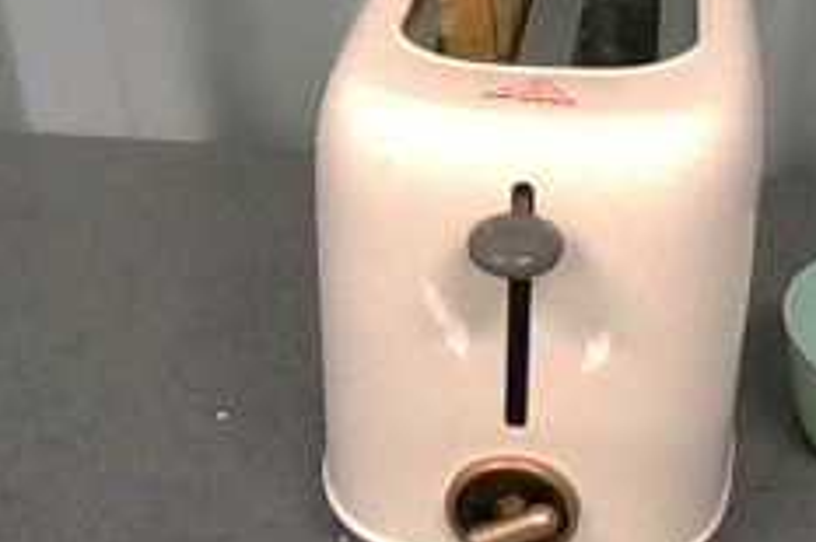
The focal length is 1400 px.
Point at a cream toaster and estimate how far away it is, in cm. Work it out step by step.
Pixel: (534, 218)
Edge pixels: (320, 239), (751, 239)
Span in the image = 751 - 320 = 431 px
Actual span ~ 11.9 cm
Distance = focal length * actual span / span in the image = 1400 * 11.9 / 431 = 38.7 cm
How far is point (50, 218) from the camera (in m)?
0.67
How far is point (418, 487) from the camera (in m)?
0.42
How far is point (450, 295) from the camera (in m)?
0.38
